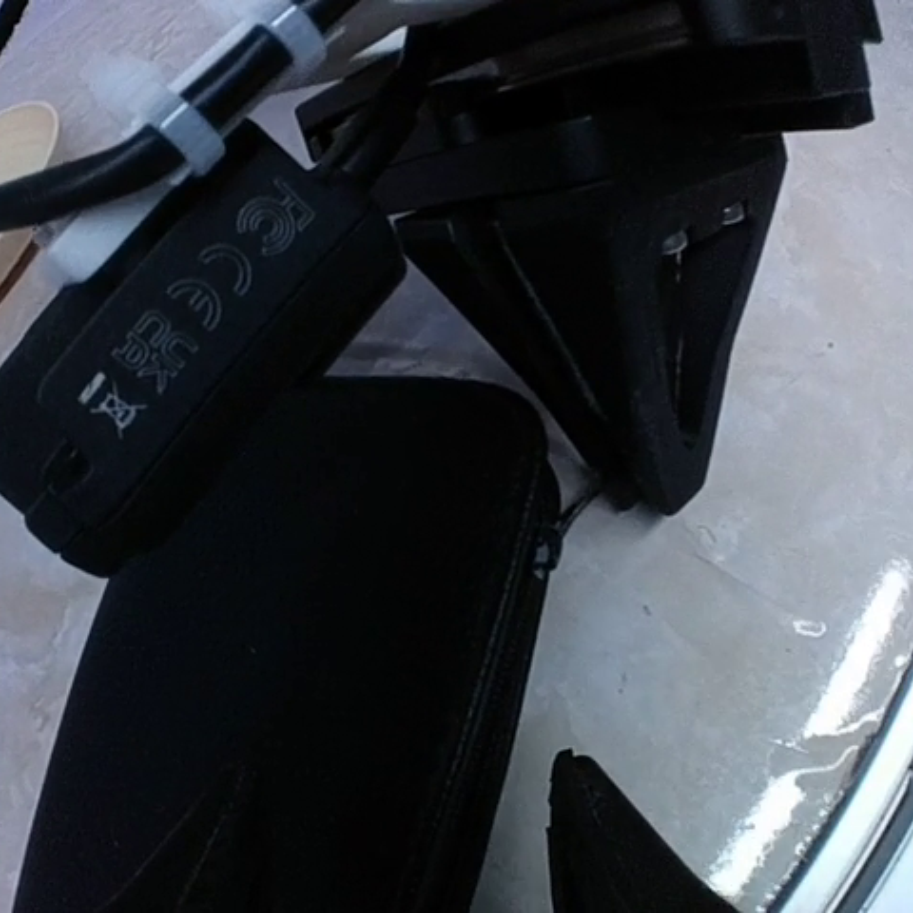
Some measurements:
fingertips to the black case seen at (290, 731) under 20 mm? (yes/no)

no

